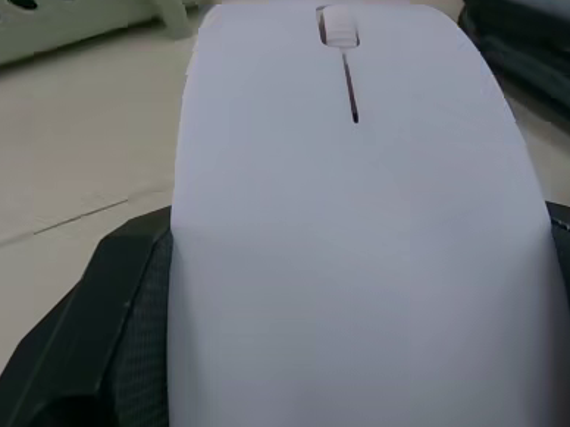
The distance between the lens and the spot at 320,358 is 7 cm.
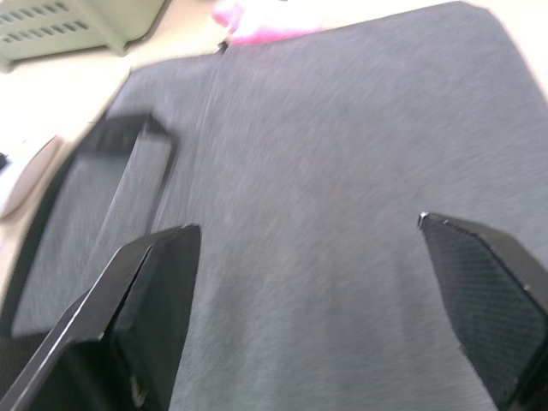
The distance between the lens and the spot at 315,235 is 17 cm.
